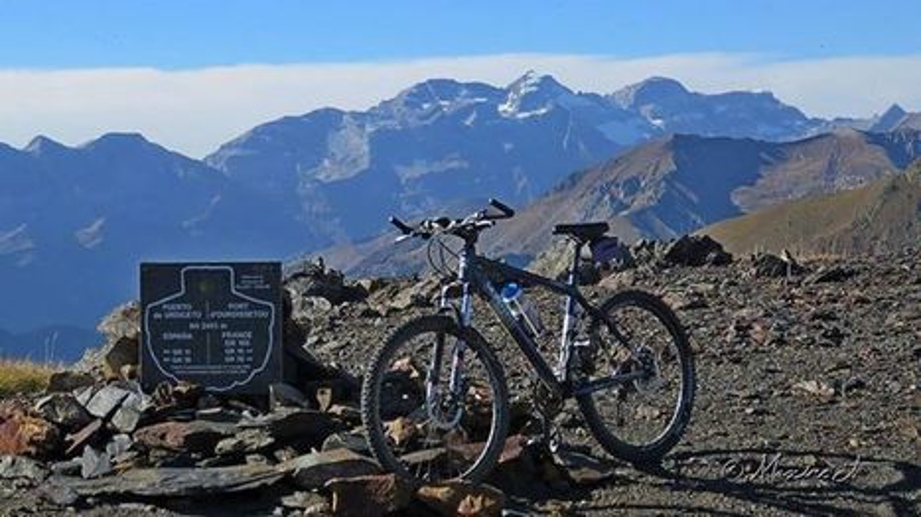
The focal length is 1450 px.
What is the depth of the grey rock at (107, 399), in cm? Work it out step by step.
Opposite edges: (91, 415), (121, 387)
Physical size ~ 24.3 cm
Apparent size = sqrt((121 - 91)**2 + (415 - 387)**2) = 41 px
Distance = focal length * physical size / apparent size = 1450 * 24.3 / 41 = 859.4 cm
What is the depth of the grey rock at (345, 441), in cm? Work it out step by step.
Opposite edges: (321, 444), (368, 448)
Physical size ~ 25.6 cm
Apparent size = sqrt((368 - 321)**2 + (448 - 444)**2) = 47 px
Distance = focal length * physical size / apparent size = 1450 * 25.6 / 47 = 789.8 cm
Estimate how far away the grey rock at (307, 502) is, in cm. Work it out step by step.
Opposite edges: (281, 504), (328, 504)
Physical size ~ 23.8 cm
Apparent size = 328 - 281 = 47 px
Distance = focal length * physical size / apparent size = 1450 * 23.8 / 47 = 734.3 cm
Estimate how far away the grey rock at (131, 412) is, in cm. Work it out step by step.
Opposite edges: (146, 394), (118, 432)
Physical size ~ 26.7 cm
Apparent size = sqrt((146 - 118)**2 + (432 - 394)**2) = 47 px
Distance = focal length * physical size / apparent size = 1450 * 26.7 / 47 = 823.7 cm
